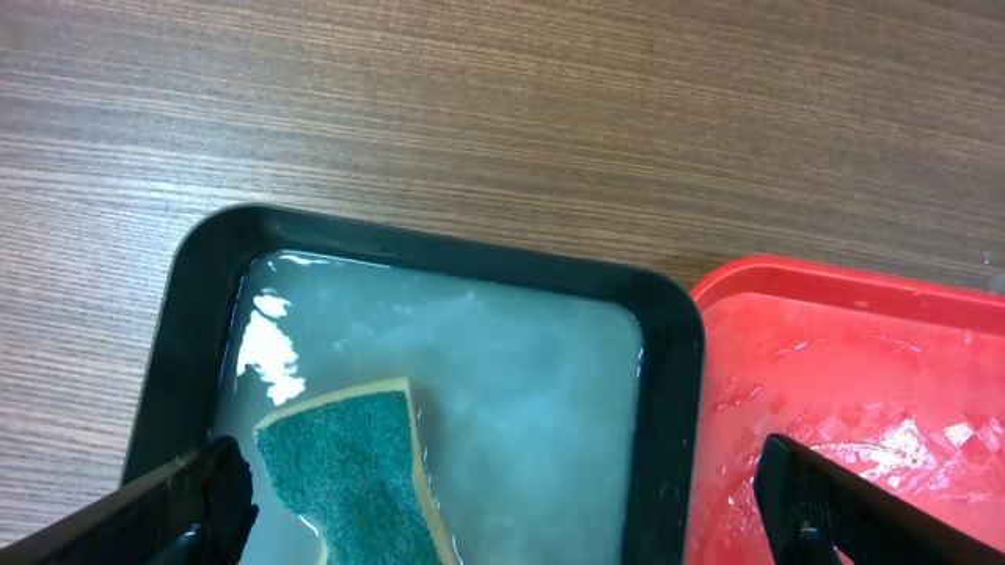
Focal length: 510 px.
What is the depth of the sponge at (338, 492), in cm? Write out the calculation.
Actual size ≈ 4.7 cm
Edges: (288, 506), (423, 470)
Apparent size = √((423 − 288)² + (506 − 470)²) = 140 px
Depth = focal length × actual size ÷ apparent size = 510 × 4.7 ÷ 140 = 17.1 cm
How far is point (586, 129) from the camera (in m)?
0.238
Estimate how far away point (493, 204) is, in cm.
22.8
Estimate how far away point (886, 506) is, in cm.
6.7
